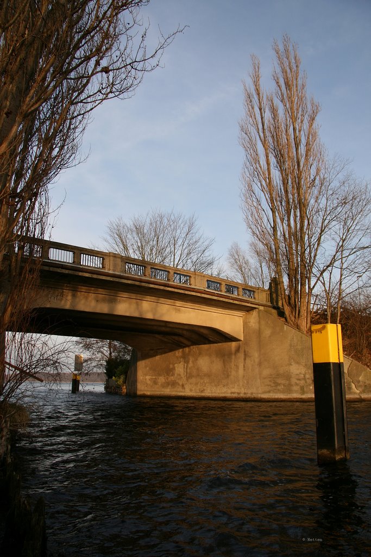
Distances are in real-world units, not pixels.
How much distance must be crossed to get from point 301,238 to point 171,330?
8035 millimetres

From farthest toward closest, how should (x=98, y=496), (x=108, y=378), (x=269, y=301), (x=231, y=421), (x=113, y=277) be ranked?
(x=108, y=378)
(x=269, y=301)
(x=113, y=277)
(x=231, y=421)
(x=98, y=496)

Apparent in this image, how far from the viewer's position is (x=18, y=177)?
7035 mm

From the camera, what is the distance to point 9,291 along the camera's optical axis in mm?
6676

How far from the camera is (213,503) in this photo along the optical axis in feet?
15.9

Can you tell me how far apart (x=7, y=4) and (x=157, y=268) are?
11.7m

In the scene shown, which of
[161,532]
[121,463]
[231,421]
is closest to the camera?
[161,532]

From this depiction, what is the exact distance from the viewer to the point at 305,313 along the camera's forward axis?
21500mm

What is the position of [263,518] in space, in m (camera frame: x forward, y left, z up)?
(4.28, -0.79, -2.41)

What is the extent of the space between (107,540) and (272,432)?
23.2ft

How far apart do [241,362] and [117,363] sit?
1511 centimetres

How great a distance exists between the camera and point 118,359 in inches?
1347

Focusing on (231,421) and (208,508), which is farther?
(231,421)

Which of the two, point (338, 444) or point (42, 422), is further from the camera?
point (42, 422)

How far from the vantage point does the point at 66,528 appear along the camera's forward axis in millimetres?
4000

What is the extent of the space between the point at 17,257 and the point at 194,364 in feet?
58.0

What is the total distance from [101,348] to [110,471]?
1229 inches

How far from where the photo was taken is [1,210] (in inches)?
246

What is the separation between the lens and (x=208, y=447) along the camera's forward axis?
8.41m

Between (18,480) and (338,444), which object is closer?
(18,480)

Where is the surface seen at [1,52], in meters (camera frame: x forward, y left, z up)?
(6.36, 2.75, 3.38)

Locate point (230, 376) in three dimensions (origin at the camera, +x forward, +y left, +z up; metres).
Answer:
(21.38, -2.27, -4.90)

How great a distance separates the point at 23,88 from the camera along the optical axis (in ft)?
21.9
